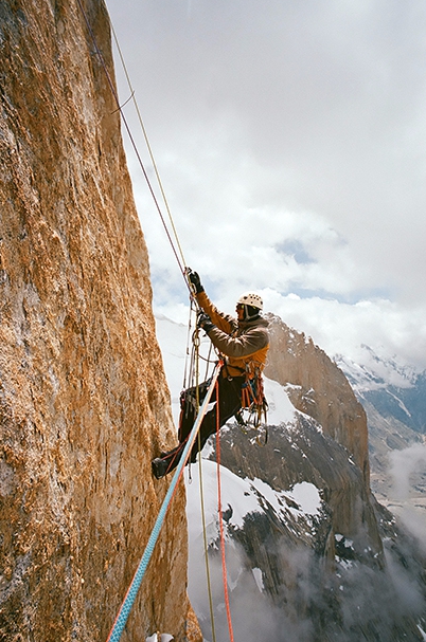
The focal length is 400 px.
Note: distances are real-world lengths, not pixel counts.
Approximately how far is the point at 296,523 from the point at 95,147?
34.0 metres

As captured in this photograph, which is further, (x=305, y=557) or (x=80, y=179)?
(x=305, y=557)

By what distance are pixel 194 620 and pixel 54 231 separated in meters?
7.50

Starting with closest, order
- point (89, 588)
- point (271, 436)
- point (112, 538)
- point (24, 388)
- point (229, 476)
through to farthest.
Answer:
point (24, 388) < point (89, 588) < point (112, 538) < point (229, 476) < point (271, 436)

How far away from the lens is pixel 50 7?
362 centimetres

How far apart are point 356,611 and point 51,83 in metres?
42.8

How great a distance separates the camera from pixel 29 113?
2.83 m

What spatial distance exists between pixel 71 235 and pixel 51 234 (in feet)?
1.23

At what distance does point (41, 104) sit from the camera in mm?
3016

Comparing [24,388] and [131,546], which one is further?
[131,546]

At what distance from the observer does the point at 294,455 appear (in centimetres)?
3808

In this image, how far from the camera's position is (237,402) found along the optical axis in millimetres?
5461

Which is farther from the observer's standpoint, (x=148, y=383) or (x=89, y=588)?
(x=148, y=383)

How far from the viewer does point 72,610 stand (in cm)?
249

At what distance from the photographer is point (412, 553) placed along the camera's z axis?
52.6 m

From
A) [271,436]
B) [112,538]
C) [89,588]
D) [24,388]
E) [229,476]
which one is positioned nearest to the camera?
[24,388]

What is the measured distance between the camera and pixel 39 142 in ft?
9.64

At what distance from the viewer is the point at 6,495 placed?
1903 mm

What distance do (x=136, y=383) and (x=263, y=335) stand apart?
62.9 inches

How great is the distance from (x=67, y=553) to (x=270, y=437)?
122 feet

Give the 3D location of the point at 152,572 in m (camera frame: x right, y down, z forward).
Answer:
(-0.78, 3.23, 5.05)

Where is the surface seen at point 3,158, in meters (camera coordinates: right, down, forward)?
(-1.22, -0.95, 2.37)

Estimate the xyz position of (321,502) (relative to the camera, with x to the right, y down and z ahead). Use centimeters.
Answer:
(1023, 1721, 3737)
